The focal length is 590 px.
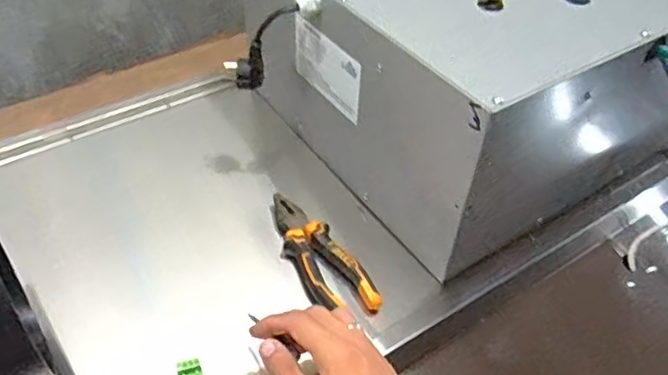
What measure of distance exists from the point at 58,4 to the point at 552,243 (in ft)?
3.271

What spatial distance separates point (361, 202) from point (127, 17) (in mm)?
806

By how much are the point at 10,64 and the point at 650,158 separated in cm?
111.7

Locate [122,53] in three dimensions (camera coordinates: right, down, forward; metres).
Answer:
(-0.448, -0.285, 1.259)

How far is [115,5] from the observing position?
120.4cm

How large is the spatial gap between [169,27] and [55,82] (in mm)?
261

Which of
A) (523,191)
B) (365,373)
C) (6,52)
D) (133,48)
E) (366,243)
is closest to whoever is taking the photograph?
(365,373)

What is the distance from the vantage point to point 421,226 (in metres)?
0.596

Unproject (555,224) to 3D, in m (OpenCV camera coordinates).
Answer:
(0.297, 0.050, 0.797)

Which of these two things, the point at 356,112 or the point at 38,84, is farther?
the point at 38,84

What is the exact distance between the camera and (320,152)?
2.326ft

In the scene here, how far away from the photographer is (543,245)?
2.676 feet

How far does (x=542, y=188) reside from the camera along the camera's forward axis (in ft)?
2.606

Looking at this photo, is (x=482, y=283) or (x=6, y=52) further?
(x=6, y=52)

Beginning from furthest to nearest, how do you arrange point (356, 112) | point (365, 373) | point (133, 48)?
point (133, 48)
point (356, 112)
point (365, 373)

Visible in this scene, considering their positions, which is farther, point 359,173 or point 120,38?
point 120,38

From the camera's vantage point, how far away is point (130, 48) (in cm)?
126.0

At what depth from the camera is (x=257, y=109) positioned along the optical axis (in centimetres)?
80.5

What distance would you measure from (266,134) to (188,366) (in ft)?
1.280

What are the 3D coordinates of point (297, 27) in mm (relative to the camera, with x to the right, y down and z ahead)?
(-39, -171, 634)

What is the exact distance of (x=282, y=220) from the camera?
24.81 inches

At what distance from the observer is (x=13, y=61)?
3.785 feet

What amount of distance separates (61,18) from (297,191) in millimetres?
688
